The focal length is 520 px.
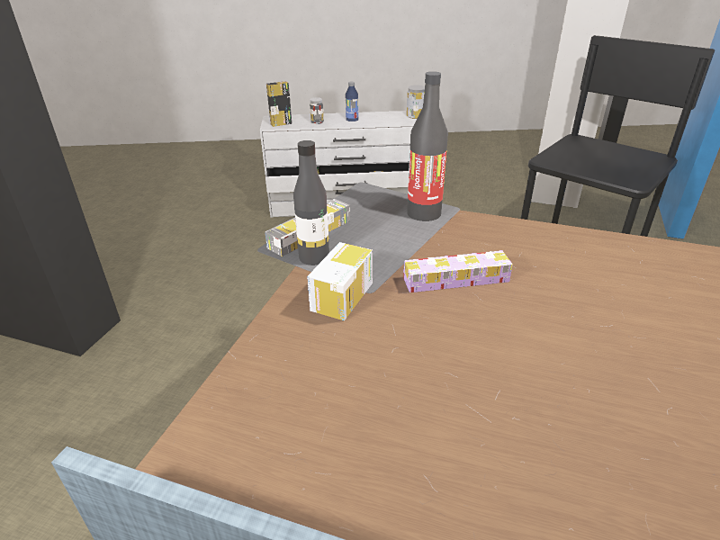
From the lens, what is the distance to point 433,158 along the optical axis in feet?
3.463

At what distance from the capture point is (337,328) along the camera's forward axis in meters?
0.846

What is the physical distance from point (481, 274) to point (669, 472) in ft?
1.350

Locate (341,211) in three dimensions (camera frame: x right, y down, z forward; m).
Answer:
(-0.039, -0.123, 1.107)

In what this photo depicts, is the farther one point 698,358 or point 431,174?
point 431,174

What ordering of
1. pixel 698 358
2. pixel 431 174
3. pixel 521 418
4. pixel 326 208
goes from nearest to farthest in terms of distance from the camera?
pixel 521 418 < pixel 698 358 < pixel 326 208 < pixel 431 174

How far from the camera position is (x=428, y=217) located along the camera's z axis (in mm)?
1131

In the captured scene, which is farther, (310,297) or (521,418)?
(310,297)

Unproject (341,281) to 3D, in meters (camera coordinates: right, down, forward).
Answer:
(-0.029, 0.018, 0.829)

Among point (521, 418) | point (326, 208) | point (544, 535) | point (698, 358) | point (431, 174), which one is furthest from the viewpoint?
point (431, 174)

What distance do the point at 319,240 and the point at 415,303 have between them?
218mm

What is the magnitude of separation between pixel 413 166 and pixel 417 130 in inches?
2.97

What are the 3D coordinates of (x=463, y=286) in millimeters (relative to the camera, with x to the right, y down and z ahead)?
(186, 30, 934)

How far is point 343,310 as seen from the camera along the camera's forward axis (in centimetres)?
84.7

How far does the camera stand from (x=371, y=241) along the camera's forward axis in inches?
42.05

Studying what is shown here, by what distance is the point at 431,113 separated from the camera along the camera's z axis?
1.022 meters

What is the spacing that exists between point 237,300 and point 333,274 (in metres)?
1.288

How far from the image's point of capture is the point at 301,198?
36.29 inches

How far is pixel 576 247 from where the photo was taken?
3.421ft

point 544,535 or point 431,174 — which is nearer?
point 544,535

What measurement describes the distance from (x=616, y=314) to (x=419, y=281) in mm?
328

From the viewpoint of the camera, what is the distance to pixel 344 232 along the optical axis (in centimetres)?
110.0

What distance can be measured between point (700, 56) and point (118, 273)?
93.39 inches
